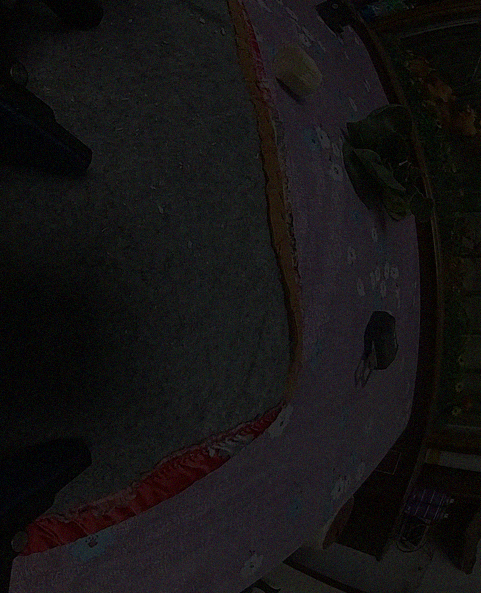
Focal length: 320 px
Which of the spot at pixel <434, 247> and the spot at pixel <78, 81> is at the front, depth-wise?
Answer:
The spot at pixel <78, 81>.
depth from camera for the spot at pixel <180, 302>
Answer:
138 millimeters.
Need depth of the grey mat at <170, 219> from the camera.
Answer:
136 millimeters.
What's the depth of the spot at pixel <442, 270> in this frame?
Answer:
1064 millimeters.
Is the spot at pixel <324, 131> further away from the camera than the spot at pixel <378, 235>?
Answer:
Nope.
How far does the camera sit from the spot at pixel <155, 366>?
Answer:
127 millimeters.
